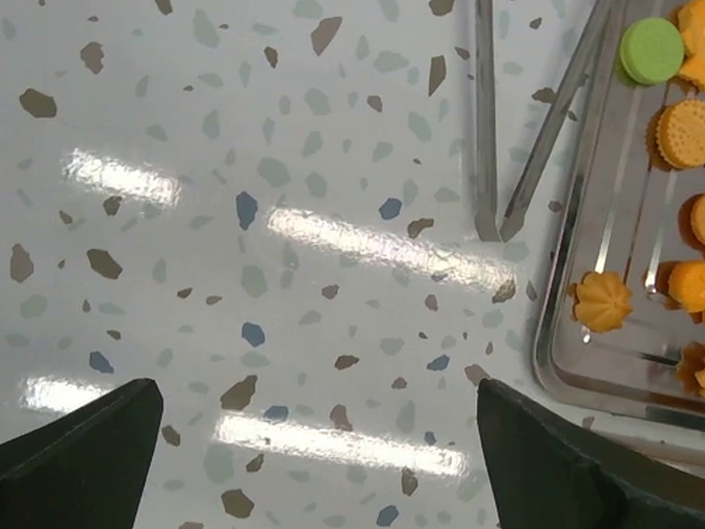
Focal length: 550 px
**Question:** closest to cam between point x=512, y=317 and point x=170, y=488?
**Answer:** Point x=170, y=488

